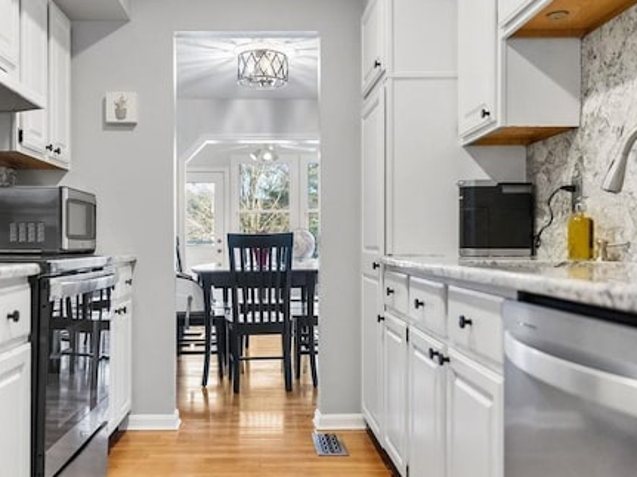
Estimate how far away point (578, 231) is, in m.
2.066
